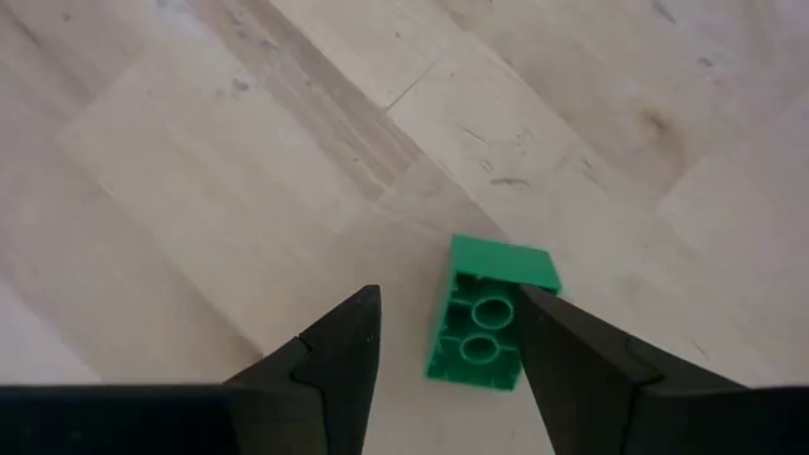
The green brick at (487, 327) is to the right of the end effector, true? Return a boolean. true
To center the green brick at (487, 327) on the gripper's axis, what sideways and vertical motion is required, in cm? right 1.6 cm; down 2.1 cm
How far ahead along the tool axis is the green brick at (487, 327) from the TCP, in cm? approximately 1.9 cm
